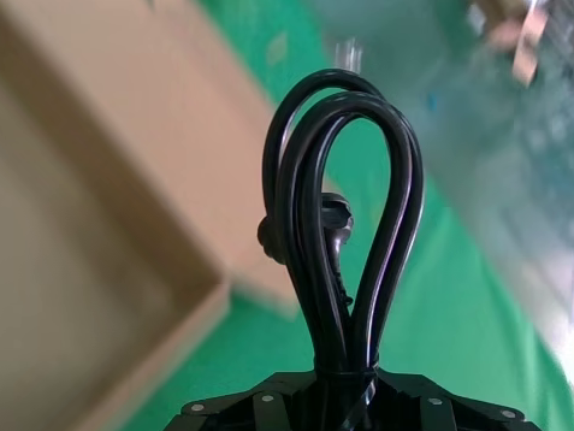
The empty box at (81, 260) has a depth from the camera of 307 millimetres.
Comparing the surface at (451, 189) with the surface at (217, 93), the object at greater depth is the surface at (451, 189).
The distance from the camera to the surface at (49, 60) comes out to 296 millimetres.
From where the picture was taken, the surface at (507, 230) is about 2657 millimetres away.
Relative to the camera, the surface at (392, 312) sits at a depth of 479 millimetres.
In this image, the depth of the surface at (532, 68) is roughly 3935 millimetres.
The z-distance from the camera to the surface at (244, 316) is 369 millimetres.
